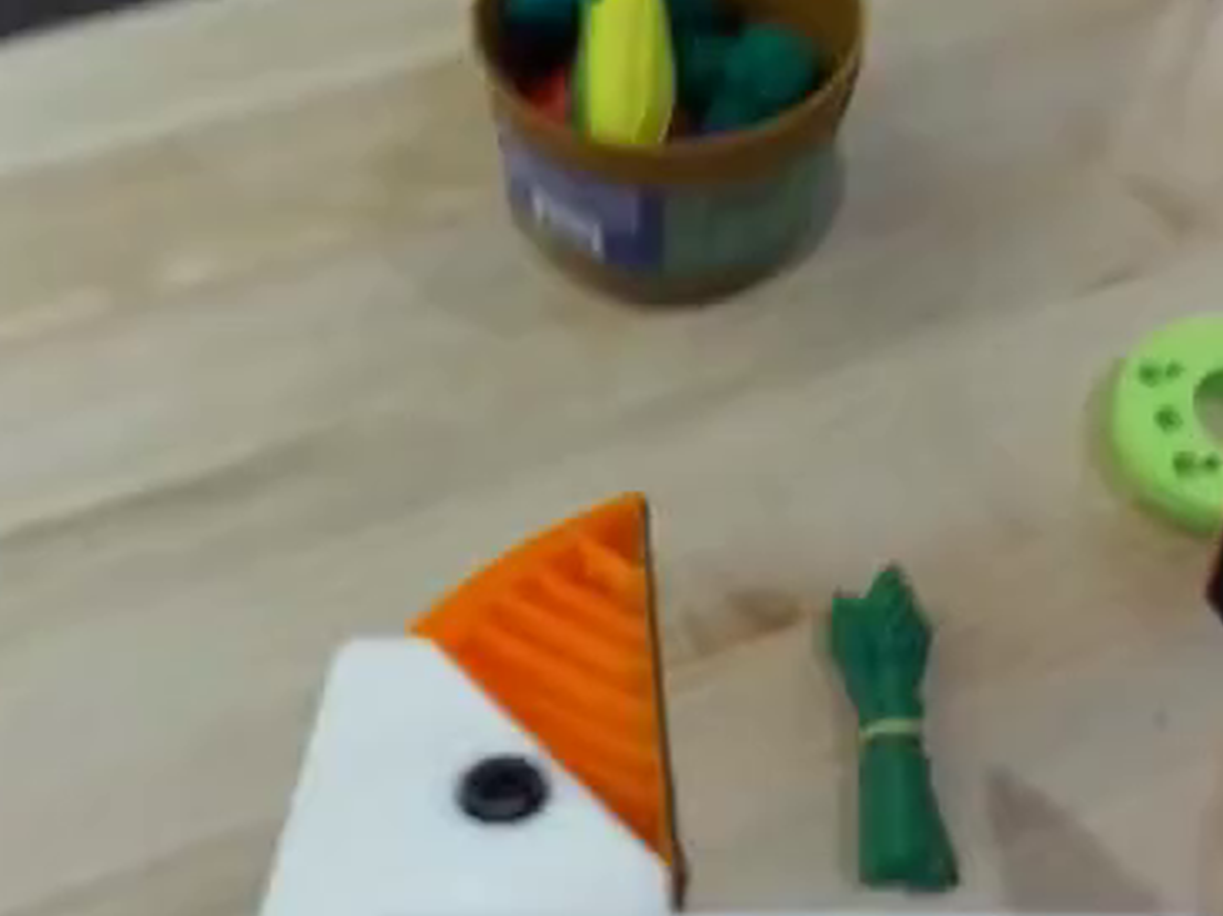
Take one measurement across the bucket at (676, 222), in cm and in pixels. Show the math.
Actual size: about 12.2 cm
Edge pixels: (492, 100), (847, 100)
Apparent size = 847 - 492 = 355 px
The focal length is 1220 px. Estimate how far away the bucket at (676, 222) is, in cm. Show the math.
Depth = focal length * actual size / apparent size = 1220 * 12.2 / 355 = 41.9 cm
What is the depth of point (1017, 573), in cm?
42.6
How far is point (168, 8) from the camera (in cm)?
59.6
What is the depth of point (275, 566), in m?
0.439
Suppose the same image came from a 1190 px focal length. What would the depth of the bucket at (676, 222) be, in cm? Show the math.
Depth = focal length * actual size / apparent size = 1190 * 12.2 / 355 = 40.9 cm
